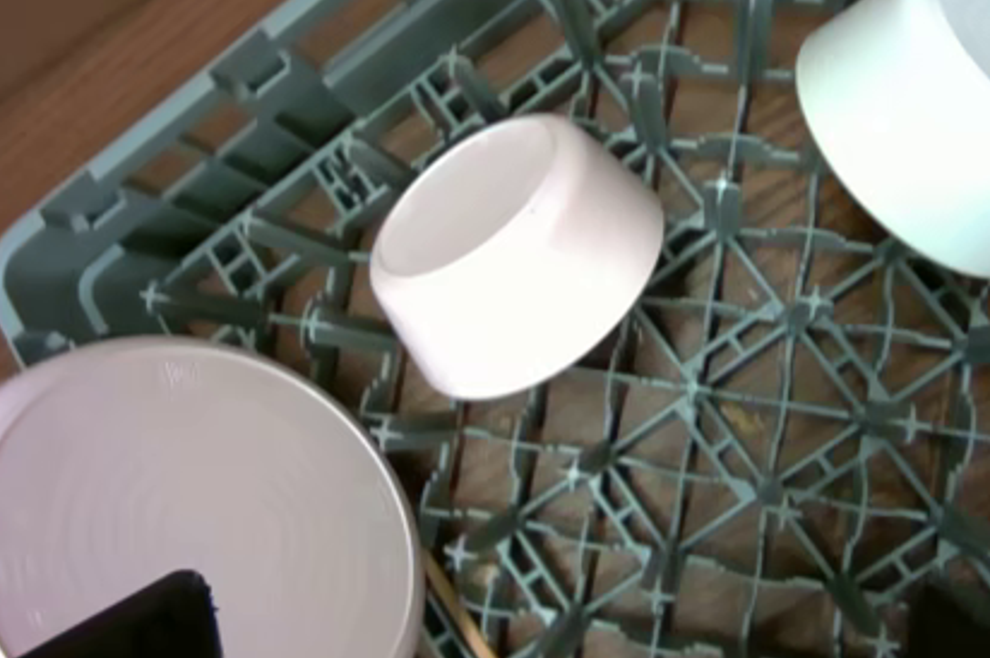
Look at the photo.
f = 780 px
(1) How far ahead of your fingertips is the white bowl @ (x=157, y=457), counting only the way the gripper faces? (in cm) Tell me briefly.
Solution: Looking down the gripper's axis, the fingertips are behind the white bowl @ (x=157, y=457) by 15.6 cm.
